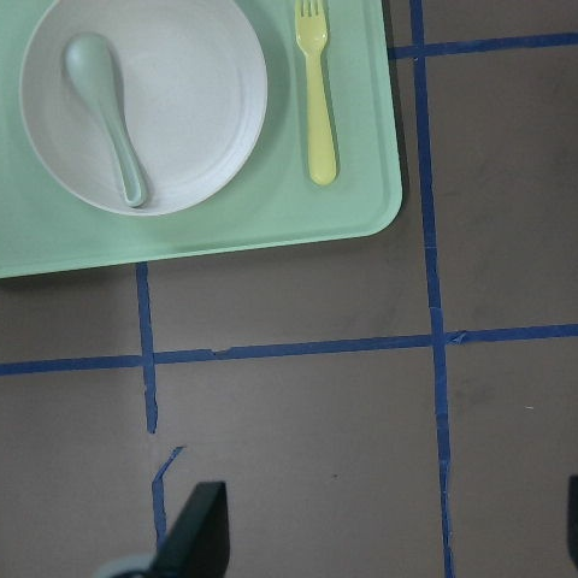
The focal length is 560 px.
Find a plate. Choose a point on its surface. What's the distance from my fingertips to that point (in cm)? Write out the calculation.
Where the fingertips would meet: pixel (394, 492), depth: about 16.0 cm
Plate: pixel (188, 54), depth: about 46.1 cm
Ahead = object depth - fingertip depth = 46.1 - 16.0 = 30.1 cm
Right of the fingertips: about -14.7 cm
Down from the fingertips: about -25.3 cm
Distance = sqrt(ahead^2 + right^2 + down^2) = sqrt(30.1^2 + (-14.7)^2 + (-25.3)^2) = 42.0 cm
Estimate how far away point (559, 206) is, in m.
0.461
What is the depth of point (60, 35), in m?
0.455
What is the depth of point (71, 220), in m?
0.469
